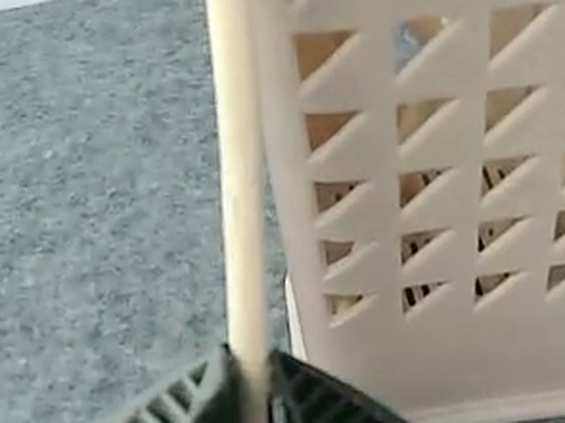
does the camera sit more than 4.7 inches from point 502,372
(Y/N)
Y
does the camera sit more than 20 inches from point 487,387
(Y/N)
N
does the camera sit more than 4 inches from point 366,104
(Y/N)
Y
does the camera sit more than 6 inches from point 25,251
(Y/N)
Y
